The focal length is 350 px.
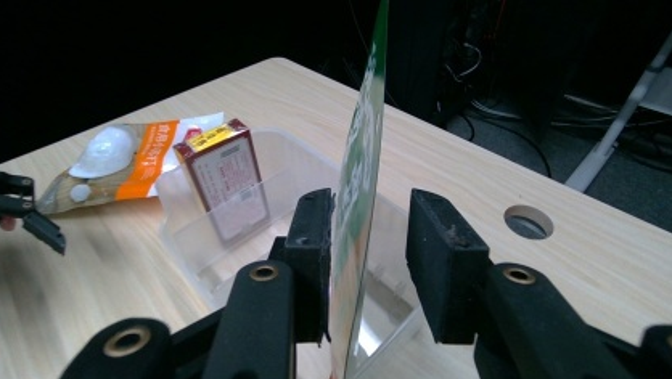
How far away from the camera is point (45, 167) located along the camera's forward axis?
465mm

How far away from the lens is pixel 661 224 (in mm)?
1265

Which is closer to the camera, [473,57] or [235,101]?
[235,101]

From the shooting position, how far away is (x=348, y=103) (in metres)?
0.562

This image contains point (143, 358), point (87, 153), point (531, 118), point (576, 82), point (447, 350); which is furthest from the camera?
point (576, 82)

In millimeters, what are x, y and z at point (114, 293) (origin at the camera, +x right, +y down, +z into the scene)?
(-208, 97, 325)

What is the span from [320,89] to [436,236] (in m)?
0.556

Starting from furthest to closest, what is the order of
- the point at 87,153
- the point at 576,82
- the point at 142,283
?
the point at 576,82 > the point at 87,153 > the point at 142,283

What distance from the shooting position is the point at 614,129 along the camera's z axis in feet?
4.482

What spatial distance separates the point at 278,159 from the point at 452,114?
59.07 inches

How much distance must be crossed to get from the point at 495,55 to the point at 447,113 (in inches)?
15.79

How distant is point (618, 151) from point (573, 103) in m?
0.389

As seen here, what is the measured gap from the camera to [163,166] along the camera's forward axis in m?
0.412

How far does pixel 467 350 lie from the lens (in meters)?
0.278

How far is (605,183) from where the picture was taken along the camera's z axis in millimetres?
1428

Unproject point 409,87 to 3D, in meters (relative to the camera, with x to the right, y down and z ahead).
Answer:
(0.318, -0.444, 1.522)

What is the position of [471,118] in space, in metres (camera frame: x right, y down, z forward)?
(0.692, -0.365, 1.780)

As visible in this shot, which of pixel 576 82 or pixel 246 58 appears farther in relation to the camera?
pixel 576 82

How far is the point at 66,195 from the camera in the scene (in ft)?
1.291

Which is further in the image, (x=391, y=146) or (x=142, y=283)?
(x=391, y=146)

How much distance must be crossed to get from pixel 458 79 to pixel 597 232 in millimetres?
1368

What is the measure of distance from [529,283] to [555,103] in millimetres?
1644

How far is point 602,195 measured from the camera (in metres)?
1.381
